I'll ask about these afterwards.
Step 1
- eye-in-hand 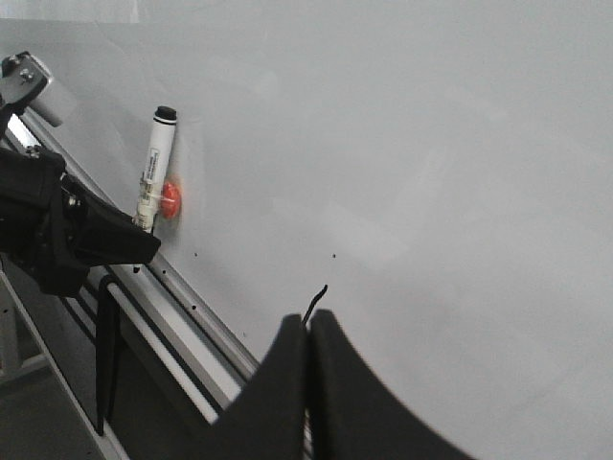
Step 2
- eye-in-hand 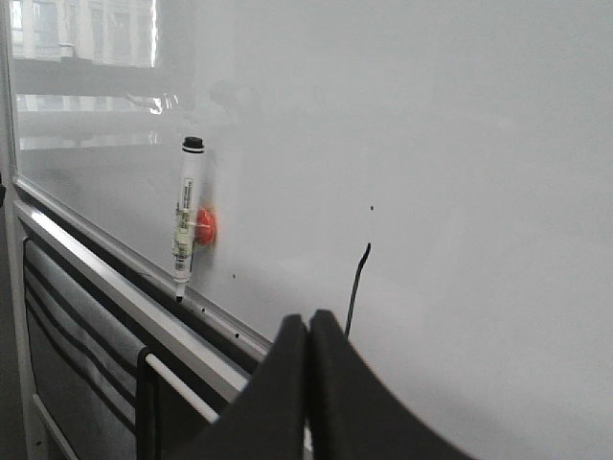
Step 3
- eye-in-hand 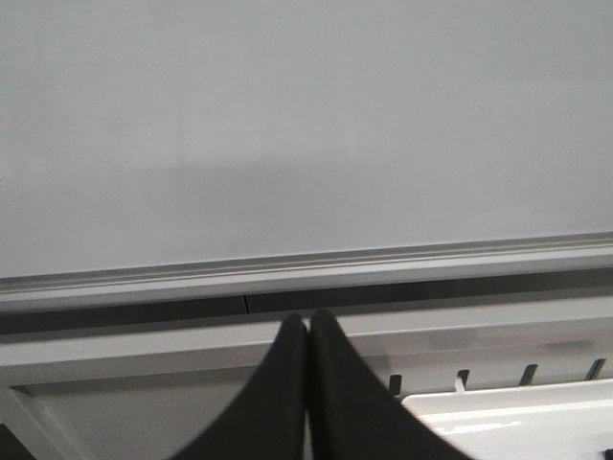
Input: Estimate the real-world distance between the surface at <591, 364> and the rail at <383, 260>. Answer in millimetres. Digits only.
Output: 163
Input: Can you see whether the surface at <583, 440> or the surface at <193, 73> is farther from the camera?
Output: surface at <583, 440>
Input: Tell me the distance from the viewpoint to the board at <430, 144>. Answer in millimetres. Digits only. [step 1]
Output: 206
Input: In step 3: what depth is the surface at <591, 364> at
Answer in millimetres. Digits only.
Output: 292
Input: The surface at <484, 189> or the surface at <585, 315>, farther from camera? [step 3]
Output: surface at <585, 315>
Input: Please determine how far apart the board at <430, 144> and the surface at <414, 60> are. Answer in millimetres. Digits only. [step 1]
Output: 36
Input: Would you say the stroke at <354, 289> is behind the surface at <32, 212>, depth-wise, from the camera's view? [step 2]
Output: no
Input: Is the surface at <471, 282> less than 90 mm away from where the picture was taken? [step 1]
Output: no
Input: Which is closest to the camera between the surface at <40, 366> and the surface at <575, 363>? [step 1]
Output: surface at <575, 363>
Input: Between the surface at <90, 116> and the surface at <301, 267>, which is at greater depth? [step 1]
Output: surface at <90, 116>
